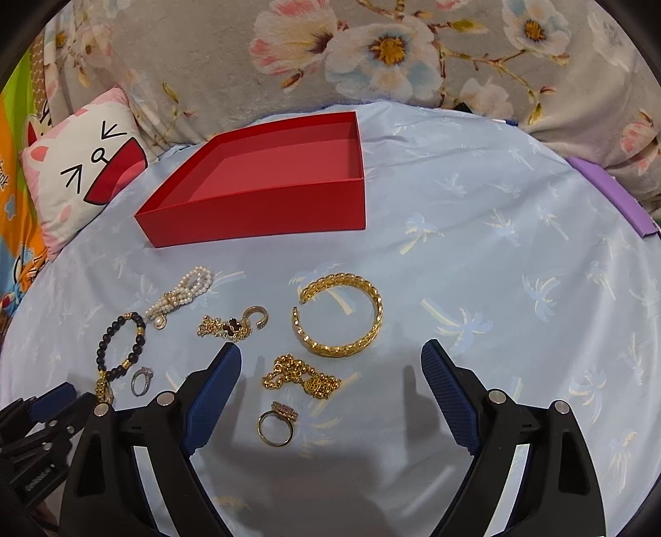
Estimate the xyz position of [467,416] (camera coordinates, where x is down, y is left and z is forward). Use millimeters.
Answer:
(44, -43, 64)

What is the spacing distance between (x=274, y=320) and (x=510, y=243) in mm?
205

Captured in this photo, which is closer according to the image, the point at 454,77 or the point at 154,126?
the point at 454,77

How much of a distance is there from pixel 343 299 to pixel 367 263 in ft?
0.119

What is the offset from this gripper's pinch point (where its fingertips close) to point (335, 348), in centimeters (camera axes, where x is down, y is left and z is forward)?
(0.4, -0.1, 1.3)

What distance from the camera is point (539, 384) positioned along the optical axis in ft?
0.345

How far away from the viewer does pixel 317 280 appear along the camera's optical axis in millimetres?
177

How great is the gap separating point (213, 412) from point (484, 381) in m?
0.136

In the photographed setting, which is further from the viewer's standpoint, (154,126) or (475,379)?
(154,126)

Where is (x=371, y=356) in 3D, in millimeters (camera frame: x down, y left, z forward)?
(45, -22, 140)

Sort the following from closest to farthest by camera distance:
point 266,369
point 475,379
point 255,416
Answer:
point 475,379
point 255,416
point 266,369

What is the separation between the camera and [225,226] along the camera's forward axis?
21.8cm

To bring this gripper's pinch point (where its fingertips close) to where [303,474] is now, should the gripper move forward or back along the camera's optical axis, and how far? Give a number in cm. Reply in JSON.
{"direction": "back", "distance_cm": 3.1}

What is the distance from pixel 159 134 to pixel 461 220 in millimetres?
712

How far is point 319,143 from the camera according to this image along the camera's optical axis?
0.365 m

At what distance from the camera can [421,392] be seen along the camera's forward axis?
0.121m

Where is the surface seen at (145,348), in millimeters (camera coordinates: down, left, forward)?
(55, 145, 155)

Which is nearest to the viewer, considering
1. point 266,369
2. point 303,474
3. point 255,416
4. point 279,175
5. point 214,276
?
point 303,474

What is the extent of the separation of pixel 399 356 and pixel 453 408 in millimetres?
62

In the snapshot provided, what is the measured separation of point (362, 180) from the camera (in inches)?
7.10

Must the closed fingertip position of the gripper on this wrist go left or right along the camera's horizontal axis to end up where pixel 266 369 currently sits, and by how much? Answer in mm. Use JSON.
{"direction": "left", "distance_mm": 40}

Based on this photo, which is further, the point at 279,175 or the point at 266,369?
the point at 279,175

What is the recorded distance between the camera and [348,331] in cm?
15.3

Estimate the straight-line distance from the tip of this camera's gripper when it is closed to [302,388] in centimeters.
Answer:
3.0

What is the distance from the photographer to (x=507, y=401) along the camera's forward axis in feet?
0.206

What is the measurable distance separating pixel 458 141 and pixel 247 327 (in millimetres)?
371

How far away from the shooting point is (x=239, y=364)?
0.369 feet
